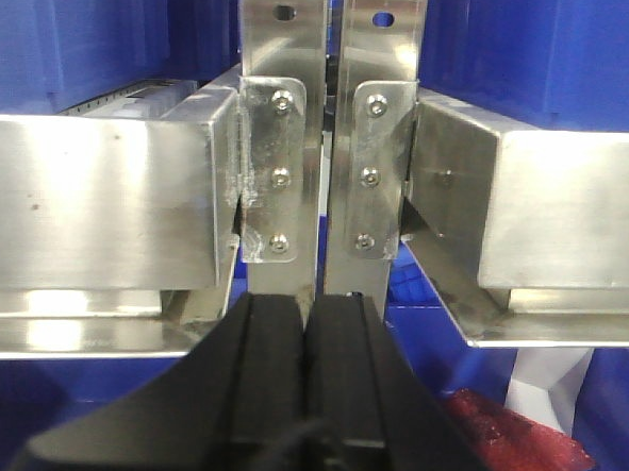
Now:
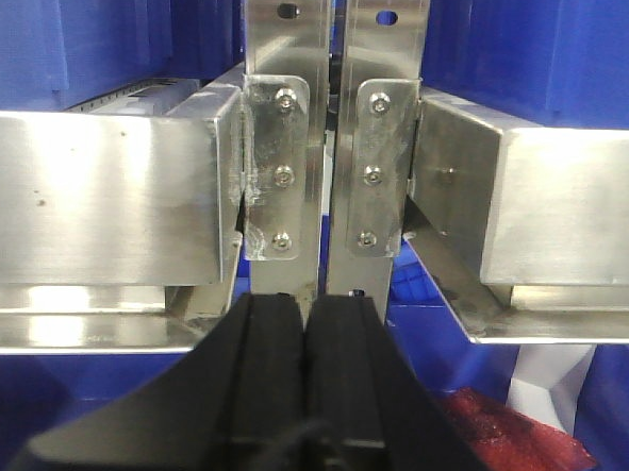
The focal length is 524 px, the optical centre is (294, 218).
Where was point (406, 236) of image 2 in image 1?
[403, 238]
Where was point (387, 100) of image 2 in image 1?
[385, 102]
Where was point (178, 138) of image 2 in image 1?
[173, 141]
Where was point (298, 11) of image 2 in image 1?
[295, 12]
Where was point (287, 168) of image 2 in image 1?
[284, 170]
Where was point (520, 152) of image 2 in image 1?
[518, 155]
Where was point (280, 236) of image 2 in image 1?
[277, 238]
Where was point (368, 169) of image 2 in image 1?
[366, 171]
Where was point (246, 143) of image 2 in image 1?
[242, 145]
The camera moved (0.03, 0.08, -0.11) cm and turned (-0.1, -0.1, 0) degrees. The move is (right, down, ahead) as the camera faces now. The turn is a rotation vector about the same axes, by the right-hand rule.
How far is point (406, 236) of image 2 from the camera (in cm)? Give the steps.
Match in image 1: (403, 238)
Lens distortion: small
Without the rotation = (403, 238) rotated by (0.1, 0.1, 0) degrees = (404, 237)
Shift in x = 404 - 406 = -2 px, too small to triangulate
Estimated depth ≈ 37.1 cm
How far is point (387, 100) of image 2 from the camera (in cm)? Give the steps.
Match in image 1: (385, 102)
Lens distortion: small
Without the rotation = (385, 102) rotated by (0.1, 0.1, 0) degrees = (386, 101)
Shift in x = 386 - 387 = -1 px, too small to triangulate
Estimated depth ≈ 26.0 cm
